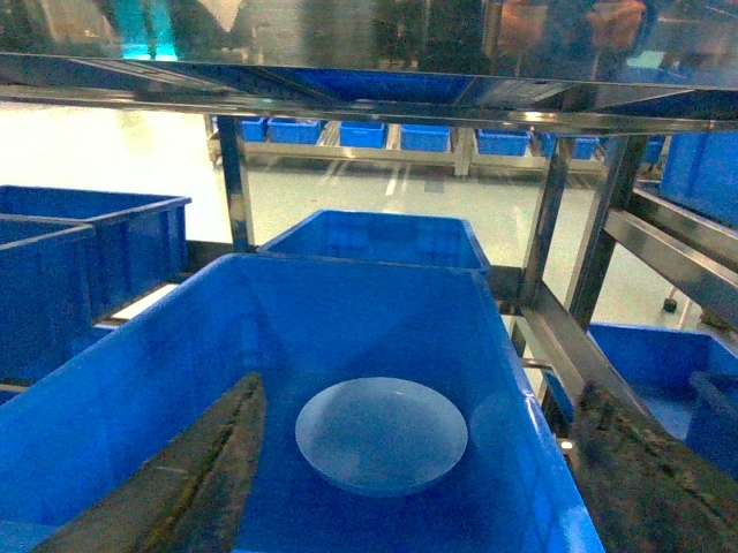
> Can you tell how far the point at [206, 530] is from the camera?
~2.9 inches
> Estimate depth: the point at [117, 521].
~2.4 inches
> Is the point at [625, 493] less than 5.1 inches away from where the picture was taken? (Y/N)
Y
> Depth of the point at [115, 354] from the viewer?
~14.5 inches
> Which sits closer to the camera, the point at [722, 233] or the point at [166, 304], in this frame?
The point at [166, 304]
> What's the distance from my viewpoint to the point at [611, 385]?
~25.7 inches
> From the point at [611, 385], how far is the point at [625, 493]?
~25.5 inches
